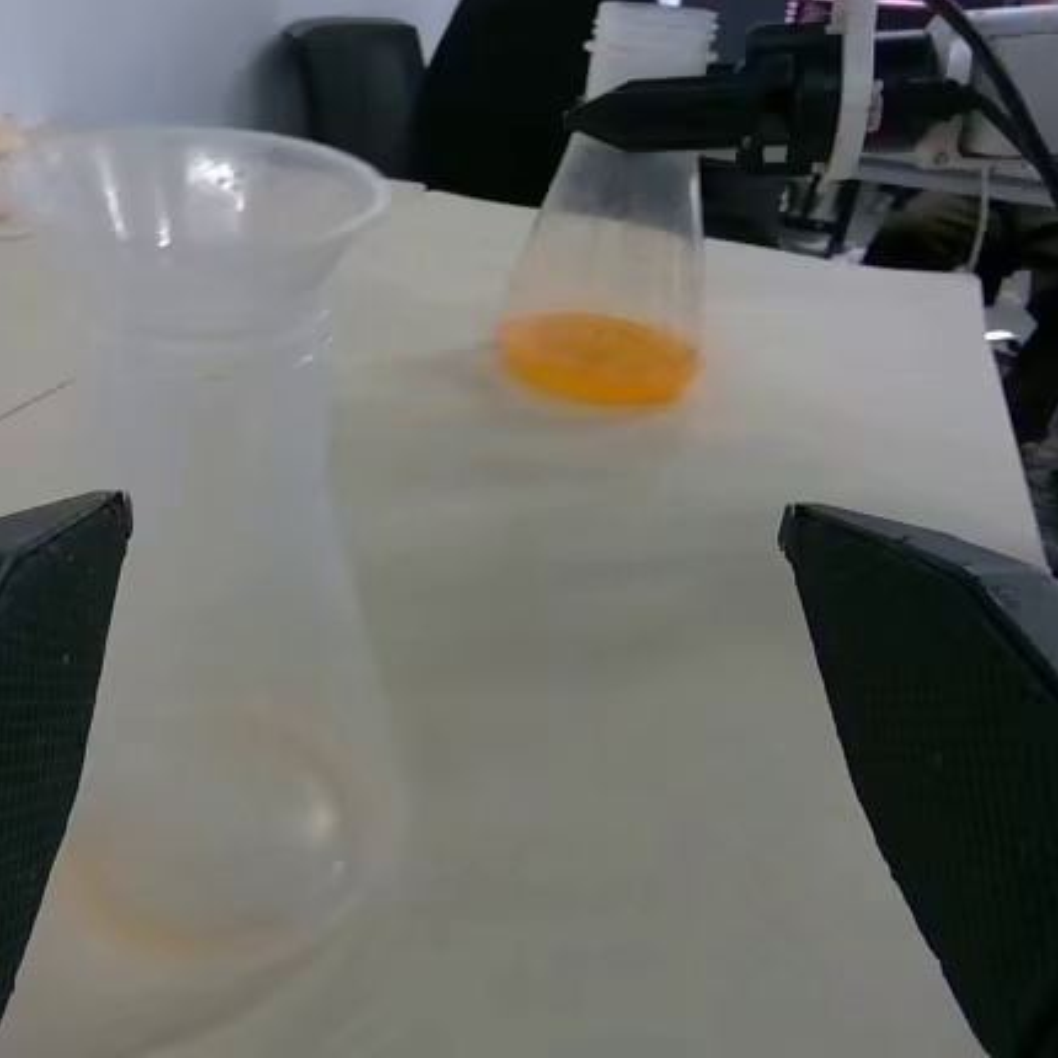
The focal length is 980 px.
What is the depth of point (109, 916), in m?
0.19
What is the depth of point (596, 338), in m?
0.43
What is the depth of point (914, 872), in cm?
7.8
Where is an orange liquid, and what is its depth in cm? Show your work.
Pixel: (569, 355)
Endpoints: (501, 351), (698, 365)
Apparent size = √((698 - 501)² + (365 - 351)²) = 197 px
Real size ≈ 8.9 cm
Depth = focal length × real size / apparent size = 980 × 8.9 / 197 = 44.3 cm
